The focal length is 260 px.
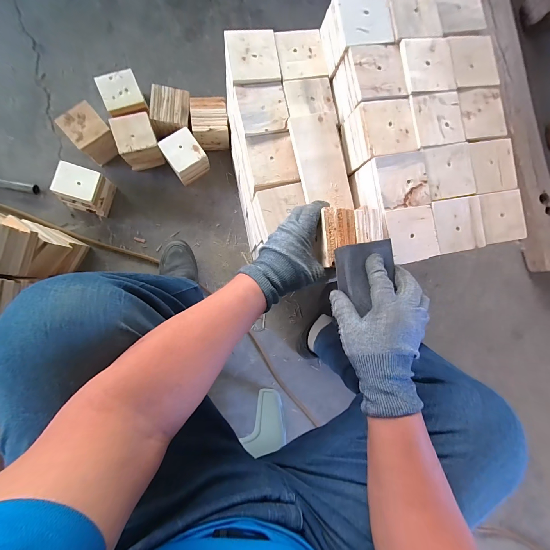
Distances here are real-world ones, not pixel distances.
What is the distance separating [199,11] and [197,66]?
0.540ft

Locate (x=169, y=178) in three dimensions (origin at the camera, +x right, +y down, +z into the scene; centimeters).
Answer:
(-30.7, -28.1, 76.2)

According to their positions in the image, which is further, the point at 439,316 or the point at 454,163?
the point at 439,316

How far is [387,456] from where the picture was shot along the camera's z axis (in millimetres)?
292

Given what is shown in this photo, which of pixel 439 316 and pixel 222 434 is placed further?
pixel 439 316

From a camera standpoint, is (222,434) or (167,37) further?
(167,37)

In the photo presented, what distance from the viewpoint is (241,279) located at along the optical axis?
0.356 meters

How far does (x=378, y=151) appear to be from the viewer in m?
0.437

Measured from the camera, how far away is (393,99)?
44.8 cm

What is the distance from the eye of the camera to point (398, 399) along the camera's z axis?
0.969ft

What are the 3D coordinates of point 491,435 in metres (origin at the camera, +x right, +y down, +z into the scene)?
(0.270, 0.201, 0.327)

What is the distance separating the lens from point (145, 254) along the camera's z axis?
74.0 centimetres

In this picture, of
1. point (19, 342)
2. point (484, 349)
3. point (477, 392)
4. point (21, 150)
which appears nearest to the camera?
point (19, 342)

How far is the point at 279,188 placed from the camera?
1.583 feet

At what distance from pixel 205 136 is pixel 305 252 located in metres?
0.524

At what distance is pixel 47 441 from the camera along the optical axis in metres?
0.193

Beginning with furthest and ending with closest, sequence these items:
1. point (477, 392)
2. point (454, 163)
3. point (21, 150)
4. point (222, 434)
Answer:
1. point (21, 150)
2. point (454, 163)
3. point (222, 434)
4. point (477, 392)

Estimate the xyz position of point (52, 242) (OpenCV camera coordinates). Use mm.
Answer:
(-481, -70, 566)

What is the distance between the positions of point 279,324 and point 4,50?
1.109 m

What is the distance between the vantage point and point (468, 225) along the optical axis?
459mm

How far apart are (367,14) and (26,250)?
75.9 cm

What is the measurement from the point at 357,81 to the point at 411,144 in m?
0.138

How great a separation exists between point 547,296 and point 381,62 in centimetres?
104.0
